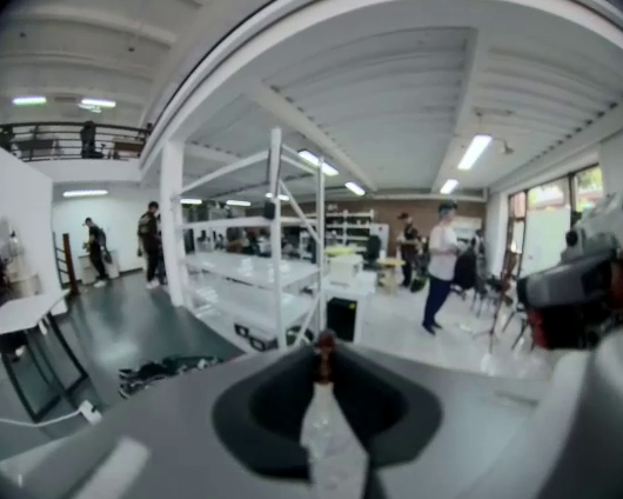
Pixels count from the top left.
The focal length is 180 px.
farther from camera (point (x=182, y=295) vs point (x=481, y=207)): Point (x=481, y=207)
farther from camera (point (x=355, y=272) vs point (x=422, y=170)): Point (x=422, y=170)
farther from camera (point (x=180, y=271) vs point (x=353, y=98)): Point (x=180, y=271)
